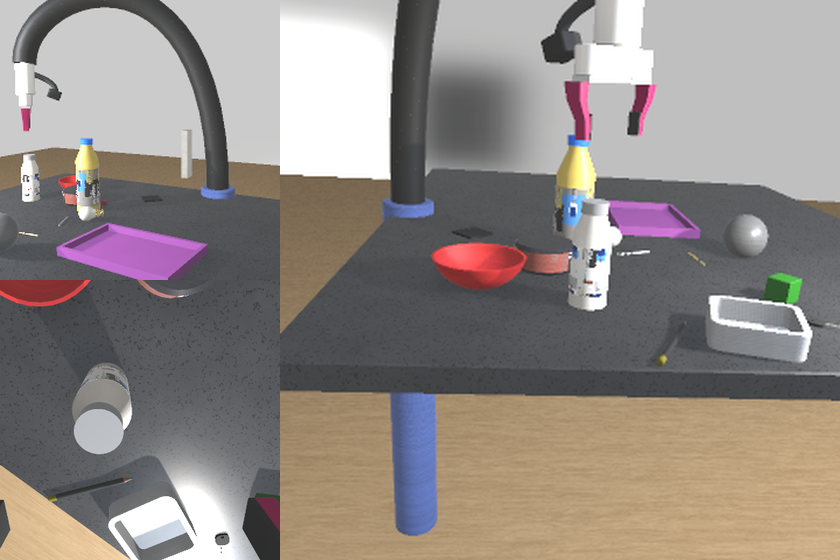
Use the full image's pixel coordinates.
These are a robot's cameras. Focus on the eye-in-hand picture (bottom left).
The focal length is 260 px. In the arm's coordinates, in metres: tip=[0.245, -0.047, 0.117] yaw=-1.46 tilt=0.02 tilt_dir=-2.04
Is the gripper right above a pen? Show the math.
Pen: pixel (89, 488)
Spot straight below the gripper: (122, 434)
Error right in the image ≈ -0.039 m
Error up in the image ≈ -0.122 m
Image right, in the arm's axes = (cos(yaw), sin(yaw)) = (cos(-1.46), sin(-1.46)) = (0.111, -0.994)
Image up, in the arm's axes = (-sin(yaw), cos(yaw)) = (0.994, 0.111)
Move = error right × image right + error up × image up = -0.039 × (0.111, -0.994) + (-0.122) × (0.994, 0.111) = (-0.126, 0.025) m
Target = tip + move = (0.245, -0.047) + (-0.126, 0.025) = (0.119, -0.022) m
Distance to move = √((-0.126)² + 0.025²) = 0.128 m
Lined up (within 0.02 m)? 0.128 ≥ 0.02, so no
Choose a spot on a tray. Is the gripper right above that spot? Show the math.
Tray: pixel (152, 524)
Spot straight below the gripper: (122, 434)
Error right in the image ≈ 0.039 m
Error up in the image ≈ -0.182 m
Image right, in the arm's axes = (cos(yaw), sin(yaw)) = (cos(-1.46), sin(-1.46)) = (0.111, -0.994)
Image up, in the arm's axes = (-sin(yaw), cos(yaw)) = (0.994, 0.111)
Move = error right × image right + error up × image up = 0.039 × (0.111, -0.994) + (-0.182) × (0.994, 0.111) = (-0.177, -0.059) m
Target = tip + move = (0.245, -0.047) + (-0.177, -0.059) = (0.068, -0.106) m
Distance to move = √((-0.177)² + (-0.059)²) = 0.187 m
Lined up (within 0.02 m)? 0.187 ≥ 0.02, so no
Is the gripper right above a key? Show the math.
Key: pixel (223, 542)
Spot straight below the gripper: (122, 434)
Error right in the image ≈ 0.134 m
Error up in the image ≈ -0.215 m
Image right, in the arm's axes = (cos(yaw), sin(yaw)) = (cos(-1.46), sin(-1.46)) = (0.111, -0.994)
Image up, in the arm's axes = (-sin(yaw), cos(yaw)) = (0.994, 0.111)
Move = error right × image right + error up × image up = 0.134 × (0.111, -0.994) + (-0.215) × (0.994, 0.111) = (-0.199, -0.157) m
Target = tip + move = (0.245, -0.047) + (-0.199, -0.157) = (0.046, -0.204) m
Distance to move = √((-0.199)² + (-0.157)²) = 0.253 m
Lined up (within 0.02 m)? 0.253 ≥ 0.02, so no
